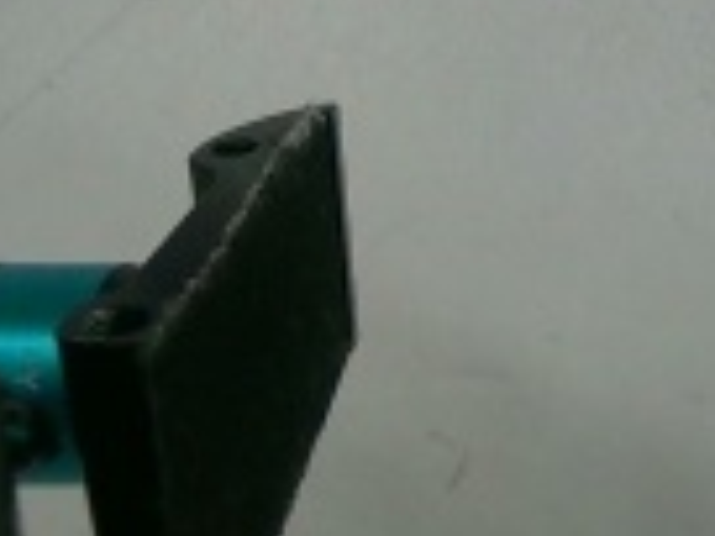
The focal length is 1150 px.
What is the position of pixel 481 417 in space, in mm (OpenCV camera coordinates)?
(17, 19, 153)

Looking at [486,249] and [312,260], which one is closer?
[312,260]

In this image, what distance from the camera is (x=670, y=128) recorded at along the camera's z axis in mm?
171

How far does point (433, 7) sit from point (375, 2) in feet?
0.034

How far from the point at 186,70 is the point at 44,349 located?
0.393 ft

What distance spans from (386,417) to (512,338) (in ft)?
0.065

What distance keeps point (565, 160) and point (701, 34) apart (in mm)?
34

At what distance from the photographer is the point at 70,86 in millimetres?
196

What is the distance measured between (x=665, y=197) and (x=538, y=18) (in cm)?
4.2

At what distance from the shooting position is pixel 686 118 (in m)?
0.171

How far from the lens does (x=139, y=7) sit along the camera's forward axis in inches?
8.00

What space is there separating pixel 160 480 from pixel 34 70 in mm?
141

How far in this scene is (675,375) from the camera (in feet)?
0.492

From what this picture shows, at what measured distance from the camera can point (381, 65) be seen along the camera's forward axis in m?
0.188

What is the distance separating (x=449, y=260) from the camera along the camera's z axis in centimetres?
16.6

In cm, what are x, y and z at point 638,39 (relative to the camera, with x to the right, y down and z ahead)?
(4.6, -3.7, 18.1)

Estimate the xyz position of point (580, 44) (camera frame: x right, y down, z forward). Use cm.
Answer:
(3.6, -3.6, 18.3)

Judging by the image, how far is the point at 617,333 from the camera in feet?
0.508

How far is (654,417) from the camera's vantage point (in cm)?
14.8
